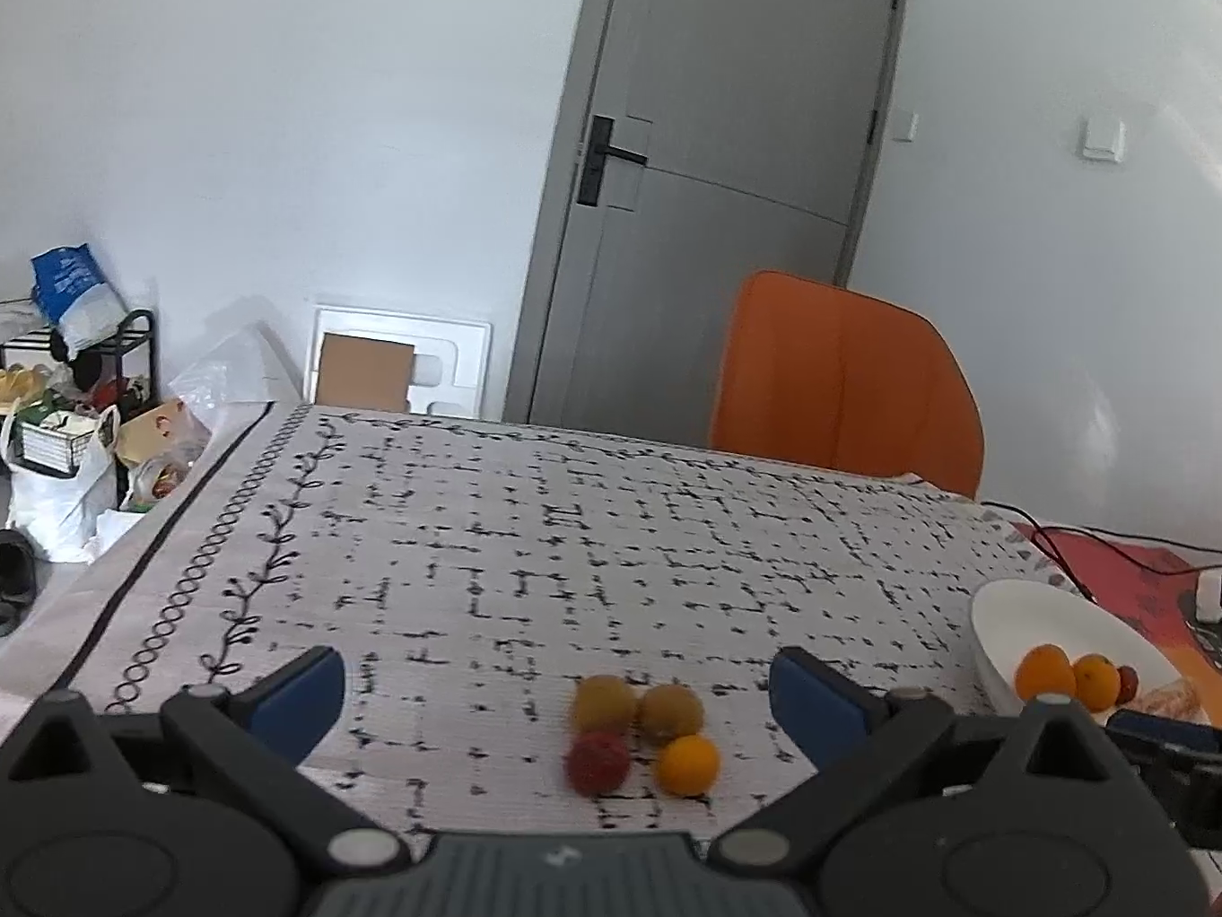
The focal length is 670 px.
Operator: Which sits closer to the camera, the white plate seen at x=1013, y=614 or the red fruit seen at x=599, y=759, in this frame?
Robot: It's the red fruit.
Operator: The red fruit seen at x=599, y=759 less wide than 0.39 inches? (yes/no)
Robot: No
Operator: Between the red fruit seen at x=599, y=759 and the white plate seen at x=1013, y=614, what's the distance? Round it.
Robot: That's roughly 31 centimeters.
